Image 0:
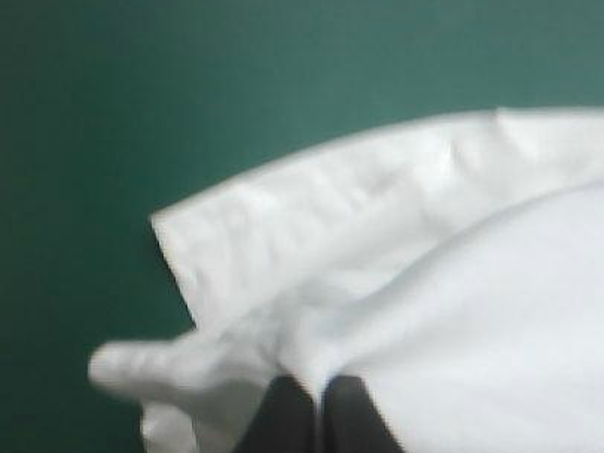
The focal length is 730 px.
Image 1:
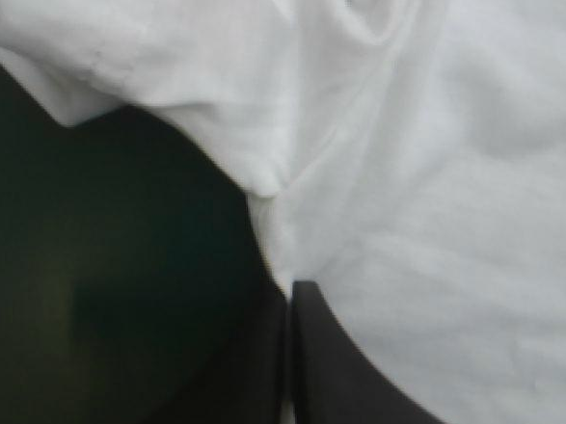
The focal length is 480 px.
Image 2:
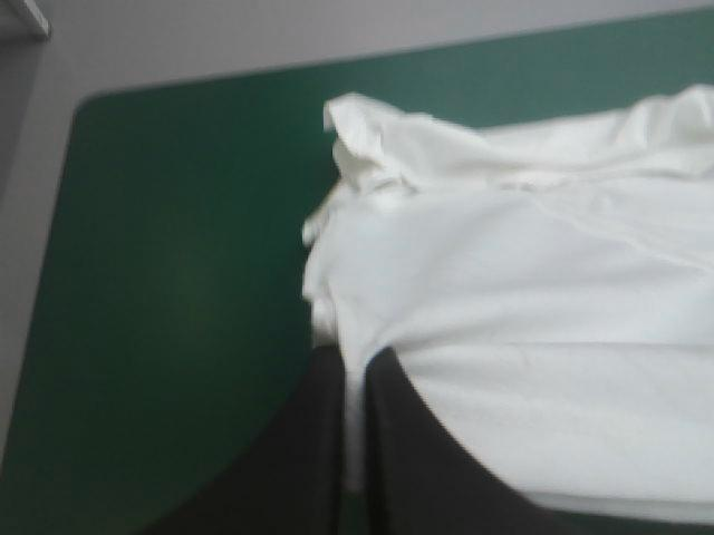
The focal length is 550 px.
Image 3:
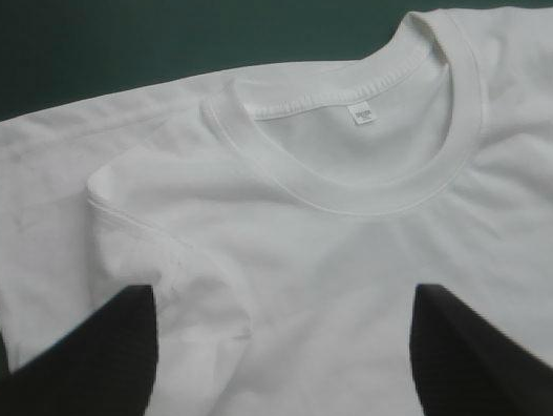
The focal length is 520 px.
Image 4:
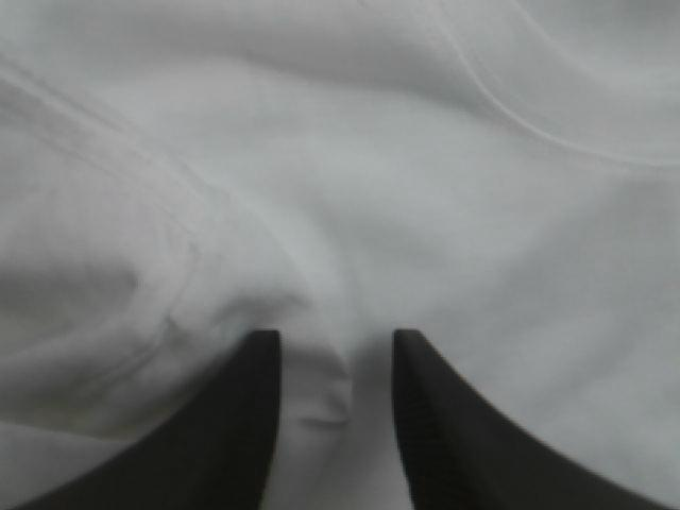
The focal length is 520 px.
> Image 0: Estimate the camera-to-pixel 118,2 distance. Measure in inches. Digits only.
15.8
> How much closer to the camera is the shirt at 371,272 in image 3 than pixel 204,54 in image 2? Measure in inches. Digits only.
61.8
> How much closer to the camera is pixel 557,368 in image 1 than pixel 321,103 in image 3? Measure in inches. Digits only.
8.2
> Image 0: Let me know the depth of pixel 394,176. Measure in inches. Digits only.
13.6
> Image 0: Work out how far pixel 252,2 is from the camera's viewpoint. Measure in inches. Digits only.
15.8
